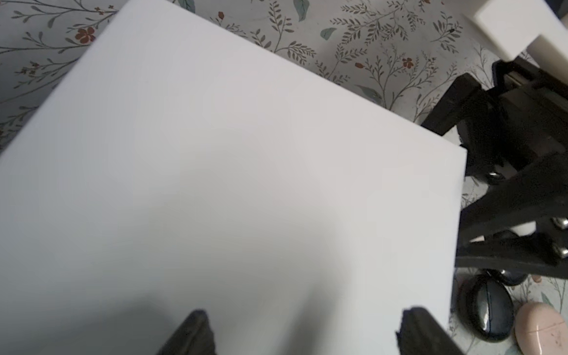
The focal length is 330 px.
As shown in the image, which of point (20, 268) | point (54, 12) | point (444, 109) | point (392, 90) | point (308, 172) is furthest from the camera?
point (392, 90)

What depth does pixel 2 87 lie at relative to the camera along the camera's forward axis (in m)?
0.25

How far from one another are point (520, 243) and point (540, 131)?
0.173ft

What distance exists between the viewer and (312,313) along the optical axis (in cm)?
11.5

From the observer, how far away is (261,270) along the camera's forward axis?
0.377ft

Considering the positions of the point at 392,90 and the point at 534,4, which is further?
the point at 392,90

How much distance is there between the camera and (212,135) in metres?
0.13

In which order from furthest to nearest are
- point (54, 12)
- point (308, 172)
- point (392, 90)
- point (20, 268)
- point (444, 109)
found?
point (392, 90) → point (54, 12) → point (444, 109) → point (308, 172) → point (20, 268)

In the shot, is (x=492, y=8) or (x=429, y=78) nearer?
(x=492, y=8)

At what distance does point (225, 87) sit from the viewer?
133 mm

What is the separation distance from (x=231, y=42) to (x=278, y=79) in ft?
0.09

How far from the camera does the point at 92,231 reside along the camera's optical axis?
108 millimetres

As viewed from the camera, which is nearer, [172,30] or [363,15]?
[172,30]

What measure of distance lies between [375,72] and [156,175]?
28.2 cm

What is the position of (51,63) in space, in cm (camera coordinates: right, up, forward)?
(-18.2, 8.5, 26.3)

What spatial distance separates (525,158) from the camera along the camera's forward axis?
0.17 m

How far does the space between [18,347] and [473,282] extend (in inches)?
11.62

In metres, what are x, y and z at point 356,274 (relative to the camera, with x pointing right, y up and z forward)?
(0.027, -0.033, 0.123)

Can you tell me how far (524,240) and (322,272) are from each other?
0.11 meters

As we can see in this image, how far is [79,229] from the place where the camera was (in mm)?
107

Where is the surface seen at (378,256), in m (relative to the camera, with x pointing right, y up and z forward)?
(0.036, -0.028, 0.127)

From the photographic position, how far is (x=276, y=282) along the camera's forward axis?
115 millimetres

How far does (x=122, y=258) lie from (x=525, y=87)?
7.83 inches
